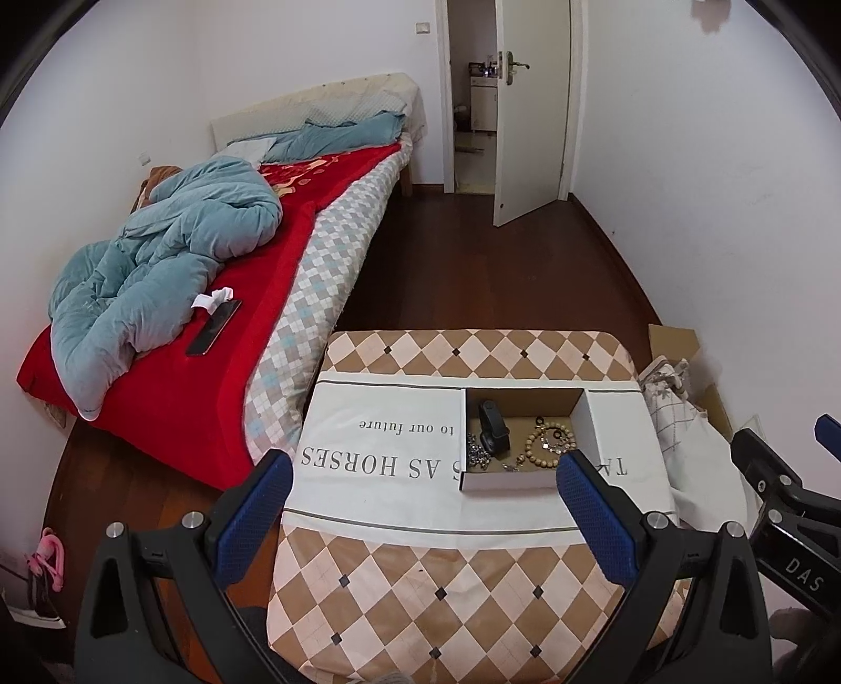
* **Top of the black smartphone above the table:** 2.1 inches
